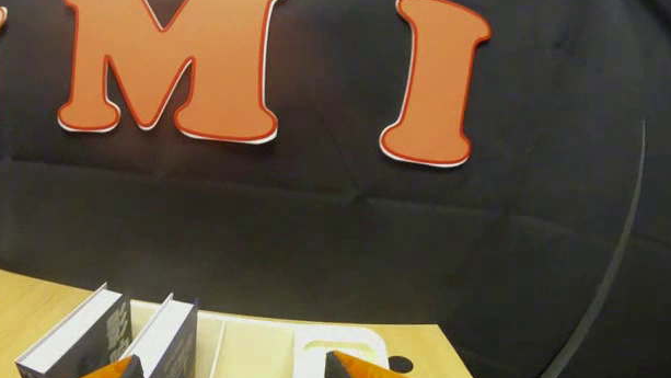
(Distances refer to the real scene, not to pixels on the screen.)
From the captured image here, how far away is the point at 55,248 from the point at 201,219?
333 mm

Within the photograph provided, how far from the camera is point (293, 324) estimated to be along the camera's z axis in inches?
14.21

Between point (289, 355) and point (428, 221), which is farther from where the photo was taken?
point (428, 221)

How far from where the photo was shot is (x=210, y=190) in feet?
1.644

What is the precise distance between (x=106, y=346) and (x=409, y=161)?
0.464m

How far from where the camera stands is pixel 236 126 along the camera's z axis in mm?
465

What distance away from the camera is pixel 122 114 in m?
0.439

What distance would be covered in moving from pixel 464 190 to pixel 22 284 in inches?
36.29

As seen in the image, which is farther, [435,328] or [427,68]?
[435,328]

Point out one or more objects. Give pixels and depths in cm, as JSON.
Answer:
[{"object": "books", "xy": [165, 373], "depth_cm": 21.3}]

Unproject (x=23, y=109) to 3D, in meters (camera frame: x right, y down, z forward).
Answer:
(-0.507, -0.176, 0.406)

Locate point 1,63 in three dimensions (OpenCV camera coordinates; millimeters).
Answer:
(-545, -282, 365)

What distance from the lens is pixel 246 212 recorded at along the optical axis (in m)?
0.520

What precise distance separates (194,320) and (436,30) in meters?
0.526

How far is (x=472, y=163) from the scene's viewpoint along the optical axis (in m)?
0.531

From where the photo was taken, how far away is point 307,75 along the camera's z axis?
0.455m

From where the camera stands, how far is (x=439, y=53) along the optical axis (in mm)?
466

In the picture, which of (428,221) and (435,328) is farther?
(435,328)
